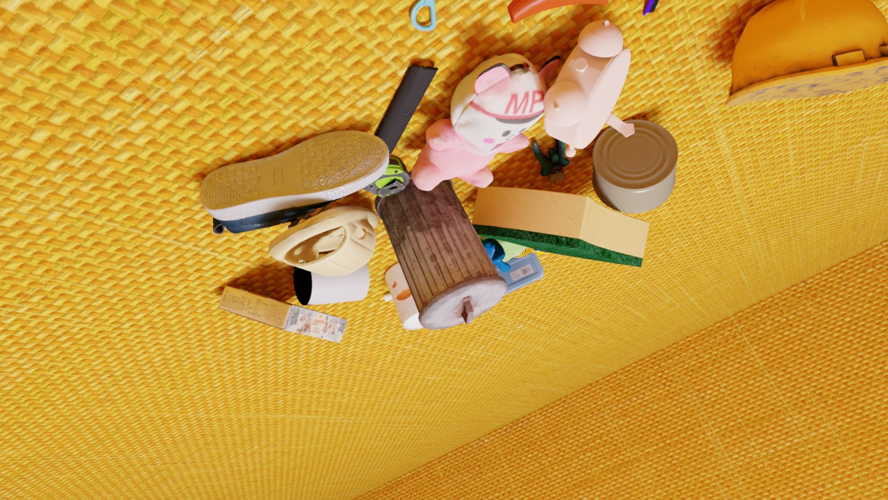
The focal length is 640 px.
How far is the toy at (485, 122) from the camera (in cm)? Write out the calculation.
Opposite edges: (520, 54), (425, 190)
Physical size across the line of sight ≈ 20.6 cm
Apparent size = √((520 − 425)² + (190 − 54)²) = 166 px
Depth = focal length × physical size / apparent size = 640 × 20.6 / 166 = 79.4 cm
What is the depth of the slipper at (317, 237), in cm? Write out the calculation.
Opposite edges: (271, 242), (375, 242)
Physical size across the line of sight ≈ 13.8 cm
Apparent size = 375 − 271 = 104 px
Depth = focal length × physical size / apparent size = 640 × 13.8 / 104 = 84.9 cm
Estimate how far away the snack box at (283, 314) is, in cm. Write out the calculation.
Opposite edges: (220, 297), (343, 332)
Physical size across the line of sight ≈ 20.3 cm
Apparent size = √((343 − 220)² + (332 − 297)²) = 128 px
Depth = focal length × physical size / apparent size = 640 × 20.3 / 128 = 101.5 cm
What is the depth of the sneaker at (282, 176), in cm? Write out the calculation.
Opposite edges: (204, 208), (388, 147)
Physical size across the line of sight ≈ 23.6 cm
Apparent size = √((388 − 204)² + (208 − 147)²) = 194 px
Depth = focal length × physical size / apparent size = 640 × 23.6 / 194 = 77.9 cm
